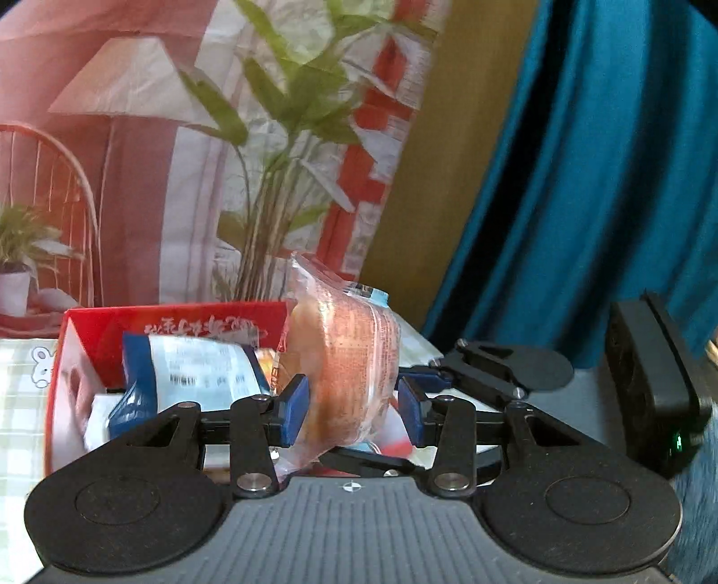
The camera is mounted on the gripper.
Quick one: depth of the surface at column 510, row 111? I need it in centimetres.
62.3 cm
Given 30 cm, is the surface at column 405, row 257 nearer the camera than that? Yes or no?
No
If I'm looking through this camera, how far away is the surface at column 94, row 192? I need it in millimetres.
359 mm
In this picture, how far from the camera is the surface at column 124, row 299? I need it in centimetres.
46.6 cm
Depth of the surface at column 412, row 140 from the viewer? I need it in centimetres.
58.3 cm
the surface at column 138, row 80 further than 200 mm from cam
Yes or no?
Yes
